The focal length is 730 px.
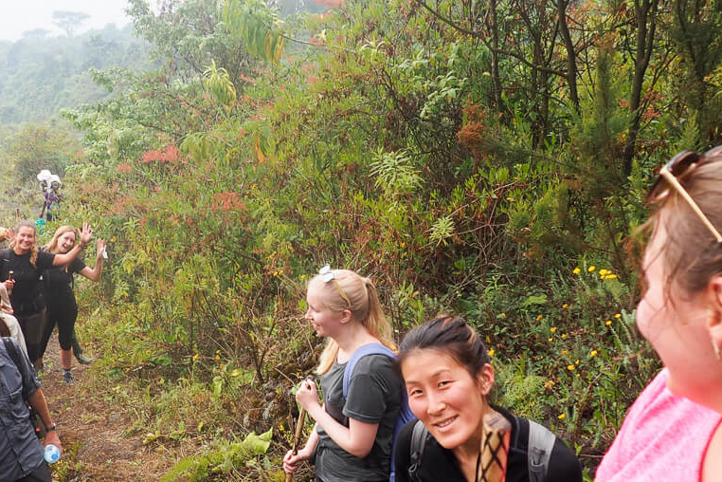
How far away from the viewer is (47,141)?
24.7 m

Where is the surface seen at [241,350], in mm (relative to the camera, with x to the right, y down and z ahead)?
(-1129, 1022, 6708)

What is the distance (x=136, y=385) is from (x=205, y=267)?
1.41 m

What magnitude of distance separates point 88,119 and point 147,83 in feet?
5.34

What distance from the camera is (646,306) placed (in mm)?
1044

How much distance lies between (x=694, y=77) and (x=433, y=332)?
10.5ft

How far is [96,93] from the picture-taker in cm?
4552

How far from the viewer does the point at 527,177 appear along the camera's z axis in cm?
556

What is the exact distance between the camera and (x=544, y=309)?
5.38m

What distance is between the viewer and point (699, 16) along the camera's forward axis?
4.73 meters

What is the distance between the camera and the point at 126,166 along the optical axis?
10.9 meters

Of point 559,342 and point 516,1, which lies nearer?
point 559,342

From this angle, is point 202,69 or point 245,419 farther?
point 202,69

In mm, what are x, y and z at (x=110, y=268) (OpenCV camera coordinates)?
(-3577, 395, 10042)

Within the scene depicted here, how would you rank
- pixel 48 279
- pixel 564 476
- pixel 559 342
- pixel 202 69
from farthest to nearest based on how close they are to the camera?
pixel 202 69 > pixel 48 279 > pixel 559 342 > pixel 564 476

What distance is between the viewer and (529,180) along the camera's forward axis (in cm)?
560

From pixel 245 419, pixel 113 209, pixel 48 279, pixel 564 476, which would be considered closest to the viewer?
pixel 564 476

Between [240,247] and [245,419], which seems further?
[240,247]

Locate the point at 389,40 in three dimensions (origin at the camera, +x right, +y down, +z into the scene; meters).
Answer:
(0.24, -1.88, 7.09)

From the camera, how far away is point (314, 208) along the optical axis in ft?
22.1

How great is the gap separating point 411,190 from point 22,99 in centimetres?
5611

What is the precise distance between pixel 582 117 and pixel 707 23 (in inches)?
32.2

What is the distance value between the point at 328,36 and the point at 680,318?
6.84 meters
